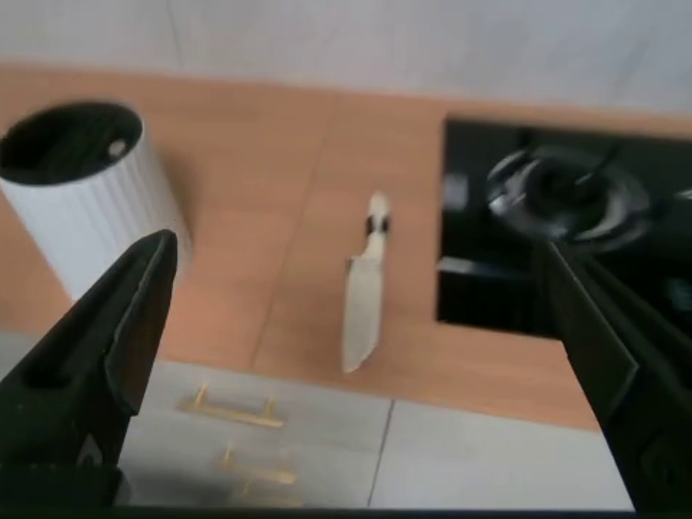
<question>For this image, determine the depth of the knife at pixel x=364, y=286. (in cm) Digits only.</question>
<answer>54.0</answer>
<question>Tell me which of the holder at pixel x=92, y=188 and pixel x=490, y=222 sits nearer to the lens.</question>
<answer>holder at pixel x=92, y=188</answer>
<question>How far into the scene is pixel x=167, y=160, counting from the camera in cm? Digits only.</question>
<answer>69.6</answer>
<question>Could you estimate how much farther pixel x=433, y=121 is from the camera than pixel x=509, y=281 in cm? Digits only.</question>
<answer>21.2</answer>
<question>Checking: how far is pixel x=467, y=104 from my camera right now in cm? Digits only.</question>
<answer>80.7</answer>
<question>Looking at this photo, is pixel x=401, y=199 or pixel x=103, y=49 farther from where the picture was taken?</question>
<answer>pixel x=103, y=49</answer>
<question>If I drew a straight line from pixel x=509, y=281 to the knife at pixel x=364, y=286, how long would it be in cm? Digits only.</question>
<answer>17.1</answer>
